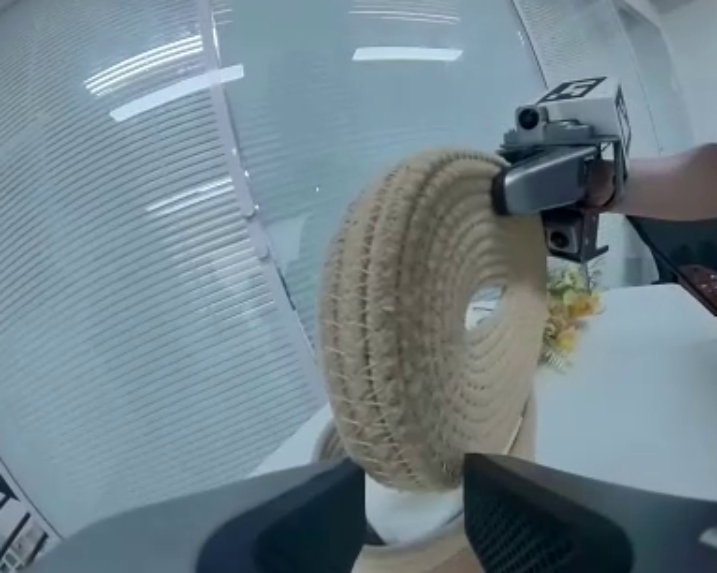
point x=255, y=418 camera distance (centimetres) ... 66.9
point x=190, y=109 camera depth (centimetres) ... 60.1
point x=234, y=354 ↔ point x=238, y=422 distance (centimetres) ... 17.7
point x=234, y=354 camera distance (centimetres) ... 65.7
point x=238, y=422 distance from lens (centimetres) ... 66.2
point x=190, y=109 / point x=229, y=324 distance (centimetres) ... 52.0
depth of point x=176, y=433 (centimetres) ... 63.3
